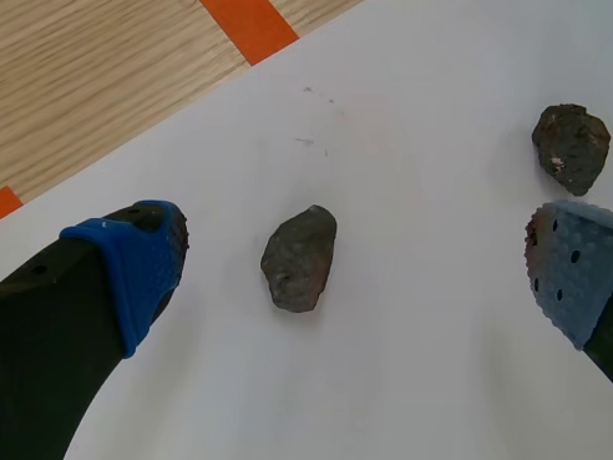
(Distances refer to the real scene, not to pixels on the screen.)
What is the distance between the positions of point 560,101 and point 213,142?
12.2 cm

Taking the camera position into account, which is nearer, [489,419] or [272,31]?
[489,419]

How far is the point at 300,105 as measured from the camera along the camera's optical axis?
0.522 ft

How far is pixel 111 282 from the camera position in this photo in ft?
0.289

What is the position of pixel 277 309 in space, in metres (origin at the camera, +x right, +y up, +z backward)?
(-0.008, -0.023, -0.142)

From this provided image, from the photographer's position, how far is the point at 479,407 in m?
0.143

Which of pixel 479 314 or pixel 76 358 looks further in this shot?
pixel 479 314

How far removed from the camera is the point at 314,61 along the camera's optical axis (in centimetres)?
16.4

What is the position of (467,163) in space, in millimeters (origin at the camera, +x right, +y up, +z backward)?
(53, 22, -161)

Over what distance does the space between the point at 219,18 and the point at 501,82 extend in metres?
0.100

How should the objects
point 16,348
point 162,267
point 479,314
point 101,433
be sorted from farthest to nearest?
point 479,314
point 101,433
point 162,267
point 16,348

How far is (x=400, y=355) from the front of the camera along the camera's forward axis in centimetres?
14.3

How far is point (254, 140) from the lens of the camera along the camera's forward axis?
154 mm

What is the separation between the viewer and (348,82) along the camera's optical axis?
0.535 ft

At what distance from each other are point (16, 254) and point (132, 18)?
84 millimetres

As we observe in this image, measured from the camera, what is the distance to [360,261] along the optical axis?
14.9 cm

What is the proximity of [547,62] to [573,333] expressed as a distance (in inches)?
4.65

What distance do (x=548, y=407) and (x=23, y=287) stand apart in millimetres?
142

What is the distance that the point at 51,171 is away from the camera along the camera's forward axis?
0.477 feet

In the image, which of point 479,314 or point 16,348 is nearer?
point 16,348

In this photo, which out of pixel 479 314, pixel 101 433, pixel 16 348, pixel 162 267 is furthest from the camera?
pixel 479 314

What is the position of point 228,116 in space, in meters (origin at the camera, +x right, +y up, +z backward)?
(-0.025, 0.036, -0.155)

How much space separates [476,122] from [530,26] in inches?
1.88
